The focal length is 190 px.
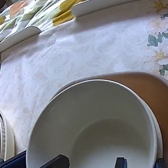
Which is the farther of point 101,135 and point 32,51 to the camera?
point 32,51

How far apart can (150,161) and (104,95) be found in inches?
2.59

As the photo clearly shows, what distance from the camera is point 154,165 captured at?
0.093 metres

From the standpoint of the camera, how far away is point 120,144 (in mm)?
146

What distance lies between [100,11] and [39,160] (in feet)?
0.888

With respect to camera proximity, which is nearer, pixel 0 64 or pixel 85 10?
pixel 85 10

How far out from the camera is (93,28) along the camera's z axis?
0.320 m

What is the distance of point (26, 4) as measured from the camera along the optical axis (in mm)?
1137

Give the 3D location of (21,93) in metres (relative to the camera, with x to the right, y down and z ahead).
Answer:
(-0.130, 0.015, 0.365)

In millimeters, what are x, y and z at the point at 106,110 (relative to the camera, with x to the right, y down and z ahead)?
(19, 23, 155)

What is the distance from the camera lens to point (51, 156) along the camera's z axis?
160 mm

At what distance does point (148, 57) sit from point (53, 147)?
16.0cm

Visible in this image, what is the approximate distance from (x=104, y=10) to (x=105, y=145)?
24.9 centimetres

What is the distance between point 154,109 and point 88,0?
25.5cm

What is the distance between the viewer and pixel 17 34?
0.445 m

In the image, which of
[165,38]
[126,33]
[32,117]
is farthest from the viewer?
[32,117]

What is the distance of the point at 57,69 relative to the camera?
32.6 cm

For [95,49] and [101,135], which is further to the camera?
[95,49]

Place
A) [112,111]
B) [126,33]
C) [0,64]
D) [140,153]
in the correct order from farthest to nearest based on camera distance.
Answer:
[0,64]
[126,33]
[112,111]
[140,153]

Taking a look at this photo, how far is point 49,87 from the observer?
31.8 centimetres

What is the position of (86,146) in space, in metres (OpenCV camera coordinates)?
(0.001, 0.058, 0.167)

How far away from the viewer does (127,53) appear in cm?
25.2

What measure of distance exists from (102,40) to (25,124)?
0.191 m
